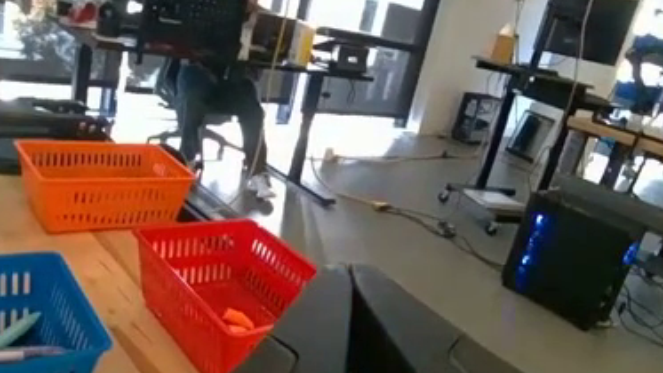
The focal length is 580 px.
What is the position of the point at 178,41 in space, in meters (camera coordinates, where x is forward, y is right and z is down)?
(2.439, -0.660, -0.623)

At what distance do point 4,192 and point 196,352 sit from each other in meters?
0.32

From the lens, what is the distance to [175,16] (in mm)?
2383

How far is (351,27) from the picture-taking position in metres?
4.95

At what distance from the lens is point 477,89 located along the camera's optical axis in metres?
5.69

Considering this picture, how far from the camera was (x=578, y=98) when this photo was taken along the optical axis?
333.3cm

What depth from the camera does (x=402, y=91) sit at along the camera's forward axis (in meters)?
5.51

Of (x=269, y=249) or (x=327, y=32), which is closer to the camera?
(x=269, y=249)

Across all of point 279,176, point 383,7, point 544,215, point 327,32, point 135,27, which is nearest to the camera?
point 135,27

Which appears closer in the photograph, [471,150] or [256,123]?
[256,123]

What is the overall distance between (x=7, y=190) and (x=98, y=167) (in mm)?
93

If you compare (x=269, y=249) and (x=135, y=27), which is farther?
(x=135, y=27)

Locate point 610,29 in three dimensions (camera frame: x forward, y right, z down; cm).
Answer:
(331.8, 156.3, -88.5)

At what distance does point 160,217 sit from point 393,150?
466.1 cm

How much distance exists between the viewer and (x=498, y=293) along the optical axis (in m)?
2.82

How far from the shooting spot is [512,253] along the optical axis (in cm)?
295.1

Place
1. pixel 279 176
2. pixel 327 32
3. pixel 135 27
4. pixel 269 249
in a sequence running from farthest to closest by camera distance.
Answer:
pixel 279 176
pixel 327 32
pixel 135 27
pixel 269 249

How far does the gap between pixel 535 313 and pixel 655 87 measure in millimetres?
1529

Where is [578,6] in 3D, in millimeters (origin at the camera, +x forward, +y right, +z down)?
(3426, 1432, -1051)

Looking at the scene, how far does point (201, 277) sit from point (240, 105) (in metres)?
3.00

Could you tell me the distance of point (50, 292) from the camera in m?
0.35

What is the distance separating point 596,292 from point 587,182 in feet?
2.05

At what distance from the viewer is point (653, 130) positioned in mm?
2915
